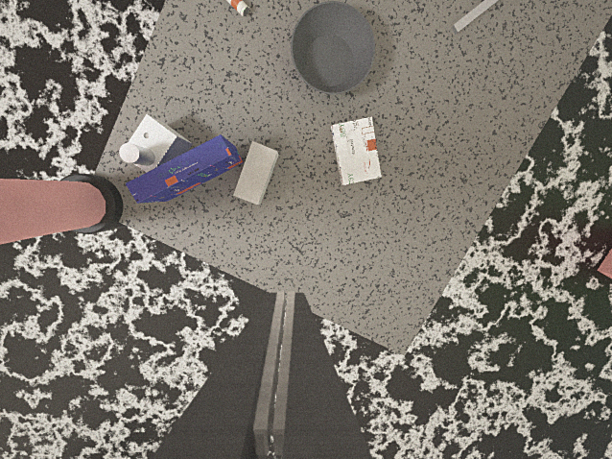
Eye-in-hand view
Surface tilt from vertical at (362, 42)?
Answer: 36°
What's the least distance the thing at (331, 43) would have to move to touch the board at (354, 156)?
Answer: 3.9 centimetres
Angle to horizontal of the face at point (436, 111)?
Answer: 0°
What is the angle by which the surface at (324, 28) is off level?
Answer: 49°
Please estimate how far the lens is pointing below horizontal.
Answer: 81°
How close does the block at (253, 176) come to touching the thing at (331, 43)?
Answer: 9.8 centimetres
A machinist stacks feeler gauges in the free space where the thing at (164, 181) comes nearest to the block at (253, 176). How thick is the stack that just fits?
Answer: 0.9 centimetres
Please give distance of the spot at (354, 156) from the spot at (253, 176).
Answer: 15.7 centimetres
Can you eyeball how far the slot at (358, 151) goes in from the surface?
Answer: 0.4 centimetres
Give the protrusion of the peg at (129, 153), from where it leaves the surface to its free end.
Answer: 3.4 centimetres
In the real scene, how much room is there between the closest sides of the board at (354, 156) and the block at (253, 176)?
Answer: 8.8 centimetres
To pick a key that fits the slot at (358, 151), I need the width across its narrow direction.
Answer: 3.1 centimetres
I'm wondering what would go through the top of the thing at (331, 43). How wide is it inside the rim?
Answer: 11.1 centimetres
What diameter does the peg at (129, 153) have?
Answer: 2.3 centimetres
